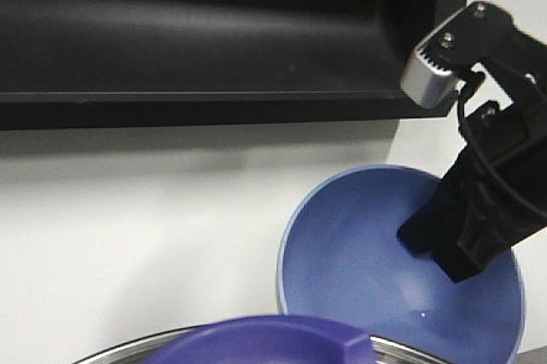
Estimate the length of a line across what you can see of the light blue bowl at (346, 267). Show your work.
Actual size ~ 13.9 cm
Edges: (290, 221), (523, 298)
Size in the image = sqrt((523 - 290)**2 + (298 - 221)**2) = 245 px
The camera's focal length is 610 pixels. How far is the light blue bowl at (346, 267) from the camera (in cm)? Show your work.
Depth = focal length * actual size / size in the image = 610 * 13.9 / 245 = 34.6 cm
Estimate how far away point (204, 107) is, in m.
0.419
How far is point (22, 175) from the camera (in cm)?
43.3
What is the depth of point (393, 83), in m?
0.509
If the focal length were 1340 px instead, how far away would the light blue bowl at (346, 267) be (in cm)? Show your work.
Depth = focal length * actual size / size in the image = 1340 * 13.9 / 245 = 76.0 cm
